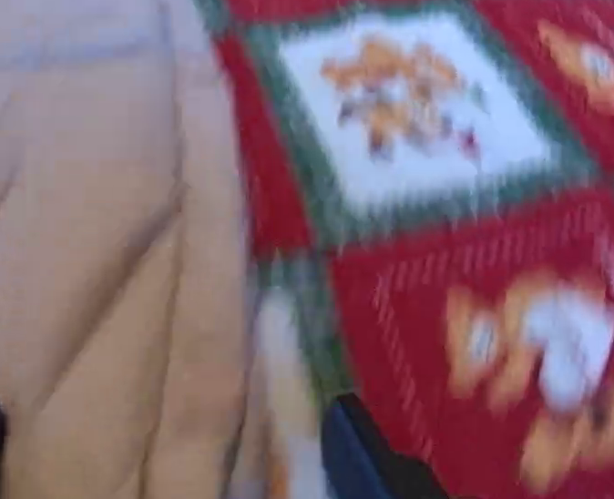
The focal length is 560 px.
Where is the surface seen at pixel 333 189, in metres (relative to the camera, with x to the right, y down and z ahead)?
(0.007, -0.015, 0.143)

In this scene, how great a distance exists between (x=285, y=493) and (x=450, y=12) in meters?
0.16

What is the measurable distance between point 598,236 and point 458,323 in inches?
2.01

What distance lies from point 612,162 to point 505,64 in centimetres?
4.7

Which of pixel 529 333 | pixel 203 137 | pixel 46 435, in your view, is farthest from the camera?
pixel 203 137

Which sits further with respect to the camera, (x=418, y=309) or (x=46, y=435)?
(x=418, y=309)

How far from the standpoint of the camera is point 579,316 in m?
0.12

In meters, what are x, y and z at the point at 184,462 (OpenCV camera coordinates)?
(-0.022, 0.041, 0.100)

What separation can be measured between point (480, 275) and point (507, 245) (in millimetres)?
12

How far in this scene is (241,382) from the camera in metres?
0.11

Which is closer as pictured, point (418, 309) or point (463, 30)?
point (418, 309)

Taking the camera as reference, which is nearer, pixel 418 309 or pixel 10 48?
pixel 418 309

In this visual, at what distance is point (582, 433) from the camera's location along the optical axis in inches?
4.36

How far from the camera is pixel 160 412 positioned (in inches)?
4.15

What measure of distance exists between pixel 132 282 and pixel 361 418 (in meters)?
0.06

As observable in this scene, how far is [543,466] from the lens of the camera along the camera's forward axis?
4.21 inches

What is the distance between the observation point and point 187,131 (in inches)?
5.84

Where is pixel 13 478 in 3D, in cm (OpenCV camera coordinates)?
(-5.8, 4.8, 9.6)

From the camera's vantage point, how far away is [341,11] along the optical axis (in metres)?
0.18

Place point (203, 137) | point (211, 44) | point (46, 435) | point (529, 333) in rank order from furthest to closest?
point (211, 44)
point (203, 137)
point (529, 333)
point (46, 435)

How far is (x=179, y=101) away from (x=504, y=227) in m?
0.10

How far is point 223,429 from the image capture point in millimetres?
104

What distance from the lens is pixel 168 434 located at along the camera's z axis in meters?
0.10
